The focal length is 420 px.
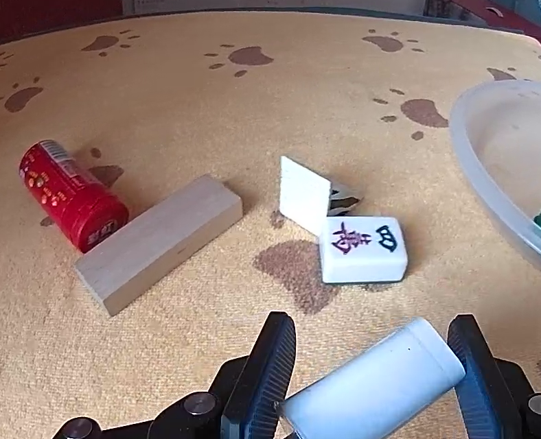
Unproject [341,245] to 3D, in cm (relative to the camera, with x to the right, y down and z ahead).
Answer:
(3.2, 1.2, 19.0)

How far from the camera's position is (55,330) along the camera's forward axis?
18.0cm

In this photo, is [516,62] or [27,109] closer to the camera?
[27,109]

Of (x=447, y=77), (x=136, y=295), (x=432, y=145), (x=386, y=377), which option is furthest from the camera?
(x=447, y=77)

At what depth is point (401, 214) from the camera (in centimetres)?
22.9

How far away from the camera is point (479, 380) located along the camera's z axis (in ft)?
0.257

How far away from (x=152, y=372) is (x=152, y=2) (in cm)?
161.0

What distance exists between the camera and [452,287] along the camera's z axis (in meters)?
0.194

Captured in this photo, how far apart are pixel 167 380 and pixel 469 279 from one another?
153 millimetres

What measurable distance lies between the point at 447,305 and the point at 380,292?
3.4 cm

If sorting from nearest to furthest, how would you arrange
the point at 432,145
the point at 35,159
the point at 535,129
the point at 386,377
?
the point at 386,377, the point at 35,159, the point at 432,145, the point at 535,129

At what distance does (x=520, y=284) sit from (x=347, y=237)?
0.321 ft

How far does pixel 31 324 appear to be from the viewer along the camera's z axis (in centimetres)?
18.1

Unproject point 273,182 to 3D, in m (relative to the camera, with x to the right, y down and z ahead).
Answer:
(0.002, -0.021, 0.247)

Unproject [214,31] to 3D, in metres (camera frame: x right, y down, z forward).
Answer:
(-0.065, -0.191, 0.406)

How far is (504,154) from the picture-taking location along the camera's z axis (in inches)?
10.69

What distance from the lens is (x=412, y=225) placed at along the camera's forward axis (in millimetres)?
223

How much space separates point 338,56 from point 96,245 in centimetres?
27.8

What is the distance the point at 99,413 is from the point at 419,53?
40.4 cm

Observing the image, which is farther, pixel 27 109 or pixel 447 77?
pixel 447 77

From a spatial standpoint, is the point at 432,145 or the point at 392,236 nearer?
the point at 392,236

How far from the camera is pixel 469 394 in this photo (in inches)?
3.35

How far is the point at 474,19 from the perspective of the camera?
118.3cm
